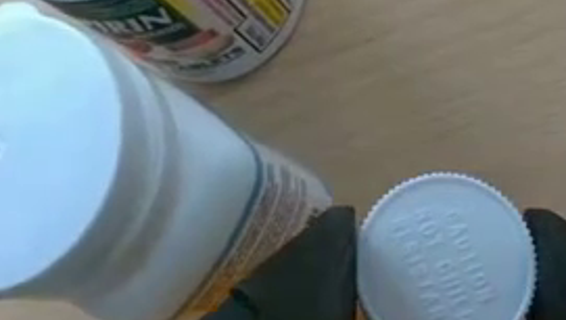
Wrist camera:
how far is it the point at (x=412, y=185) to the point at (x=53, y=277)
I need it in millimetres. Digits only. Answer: 47
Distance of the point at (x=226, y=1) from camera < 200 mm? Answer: Yes
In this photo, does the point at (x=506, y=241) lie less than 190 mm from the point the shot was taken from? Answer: Yes
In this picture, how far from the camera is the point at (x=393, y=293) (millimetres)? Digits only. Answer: 91
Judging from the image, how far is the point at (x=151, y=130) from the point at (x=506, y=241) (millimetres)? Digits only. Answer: 50
